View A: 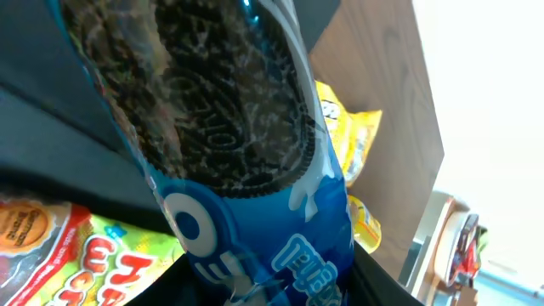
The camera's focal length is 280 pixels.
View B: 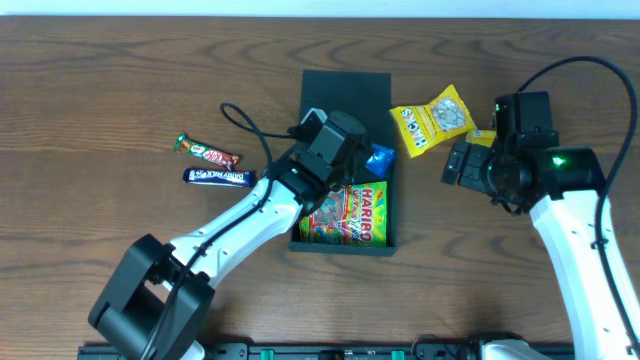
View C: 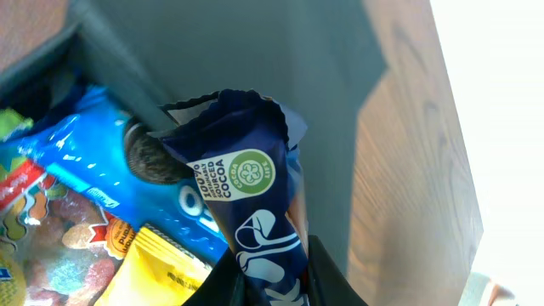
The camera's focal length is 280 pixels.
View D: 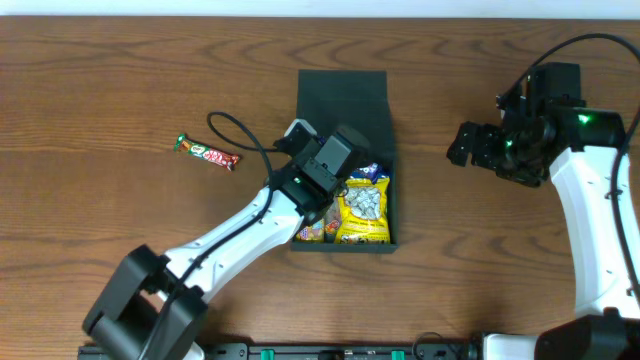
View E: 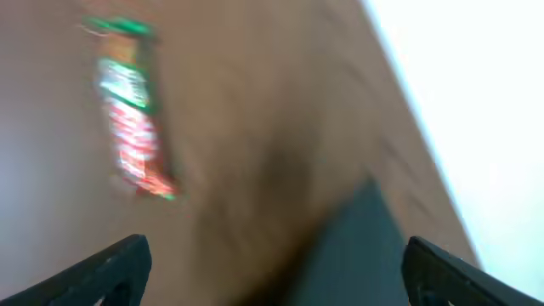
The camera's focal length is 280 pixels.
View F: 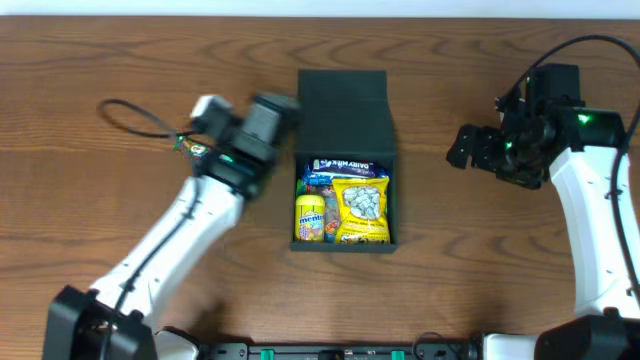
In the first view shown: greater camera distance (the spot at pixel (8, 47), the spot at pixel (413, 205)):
spot at pixel (413, 205)
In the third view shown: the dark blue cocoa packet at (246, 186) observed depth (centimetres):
6.8
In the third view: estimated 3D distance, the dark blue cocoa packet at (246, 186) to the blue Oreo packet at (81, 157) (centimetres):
8.7
